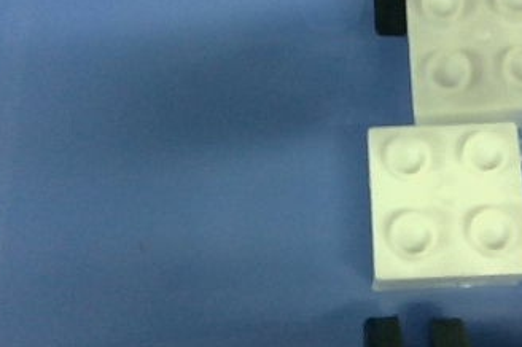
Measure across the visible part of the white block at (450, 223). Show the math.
Physical size ≈ 3.1 cm
Endpoints: (446, 126), (454, 283)
Size in pixels = √((454 - 446)² + (283 - 126)²) = 157 px
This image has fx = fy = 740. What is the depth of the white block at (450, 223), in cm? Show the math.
Depth = focal length · physical size / size in pixels = 740 · 3.1 / 157 = 14.6 cm
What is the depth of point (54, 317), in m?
0.161
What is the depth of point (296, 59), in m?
0.182
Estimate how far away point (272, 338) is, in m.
0.158
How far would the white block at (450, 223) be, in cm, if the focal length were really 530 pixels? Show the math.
Depth = focal length · physical size / size in pixels = 530 · 3.1 / 157 = 10.5 cm
